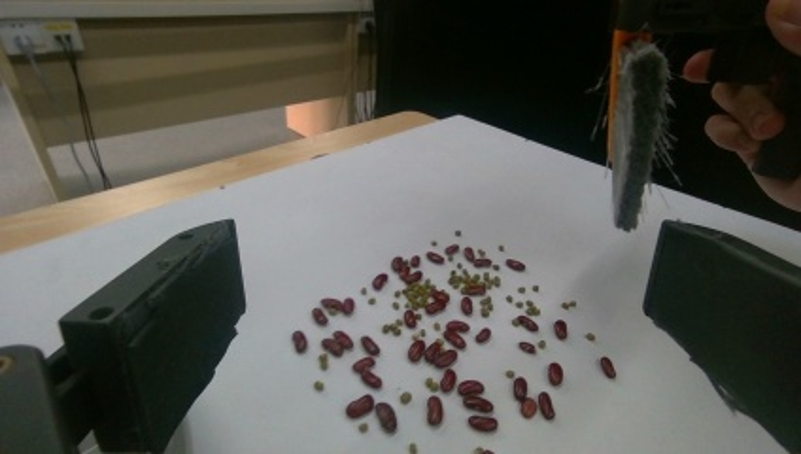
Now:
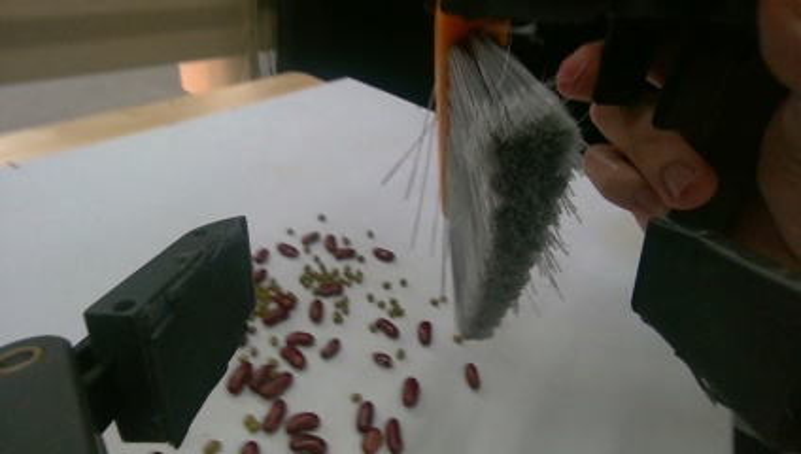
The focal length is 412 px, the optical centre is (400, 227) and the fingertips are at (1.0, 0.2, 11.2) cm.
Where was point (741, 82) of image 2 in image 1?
out of view
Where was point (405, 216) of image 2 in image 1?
[531, 234]
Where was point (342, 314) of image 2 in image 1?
[488, 310]
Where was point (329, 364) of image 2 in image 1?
[483, 347]
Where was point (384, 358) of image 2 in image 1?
[528, 346]
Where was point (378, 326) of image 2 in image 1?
[520, 321]
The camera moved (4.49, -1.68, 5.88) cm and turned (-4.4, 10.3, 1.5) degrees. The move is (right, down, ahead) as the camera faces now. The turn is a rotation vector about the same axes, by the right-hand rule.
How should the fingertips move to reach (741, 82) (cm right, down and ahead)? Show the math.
Same point in image 1: out of view, so can't triangulate
Depth ≈ 12.0 cm
Right of the camera ≈ 10.1 cm
Down from the camera ≈ -4.3 cm
Offset = (right, down, depth) - fingertips = (10.1, -4.3, 12.0) - (1.0, 0.2, 11.2) = (9.1, -4.5, 0.8) cm
Between the fingers? no
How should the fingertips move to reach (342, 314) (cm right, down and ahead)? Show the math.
Same point in image 1: (488, 310)
Lens distortion: small
Without the rotation = (488, 310) rotated by (4.4, -10.3, -1.5) degrees = (414, 275)
Disparity in x = 414 - 342 = 72 px
Pixels from centre = 414 - 400 = 14 px
Depth = (focal length × move right - pixels from centre × move ahead) / disparity = (412 × 4.49 - 14 × 5.88) / 72 = (1849.88 - 82.32) / 72 = 1767.56 / 72 = 24.5 cm
Right of the camera = (x - centre x) × depth / focal length = (342 - 400) × 24.5 / 412 = -3.4 cm
Down from the camera = (y - centre y) × depth / focal length = (314 - 227) × 24.5 / 412 = 5.2 cm
Offset = (right, down, depth) - fingertips = (-3.4, 5.2, 24.5) - (1.0, 0.2, 11.2) = (-4.4, 5.0, 13.3) cm
Between the fingers? no
